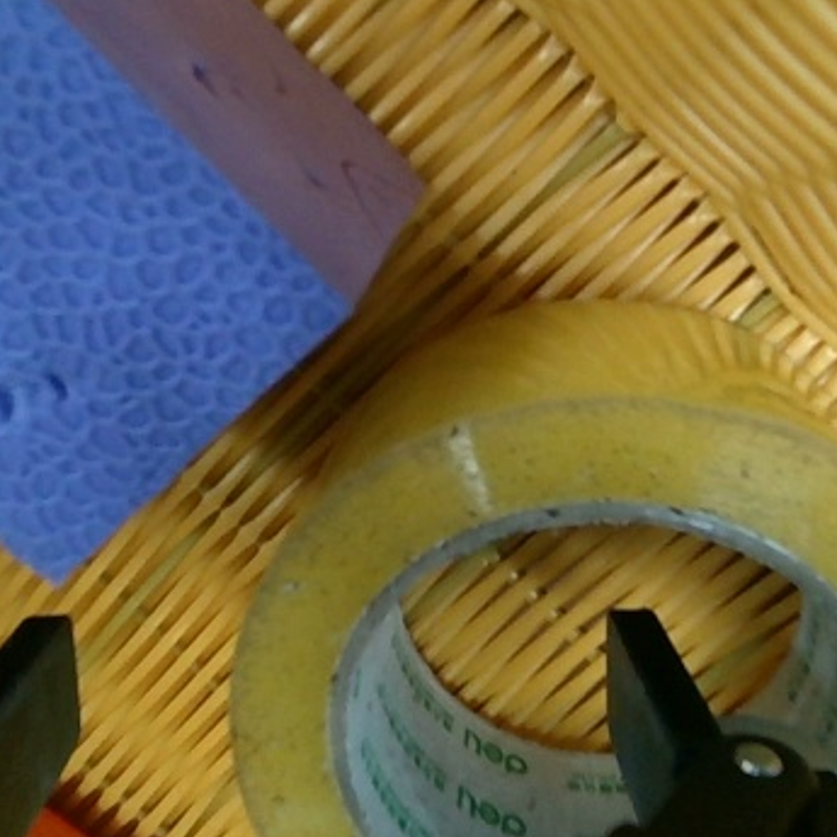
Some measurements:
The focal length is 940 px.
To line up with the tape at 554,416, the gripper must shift right.
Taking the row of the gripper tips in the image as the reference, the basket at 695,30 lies above it.
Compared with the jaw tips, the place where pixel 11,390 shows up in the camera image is higher.
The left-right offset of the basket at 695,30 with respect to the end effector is 0.05 metres right.
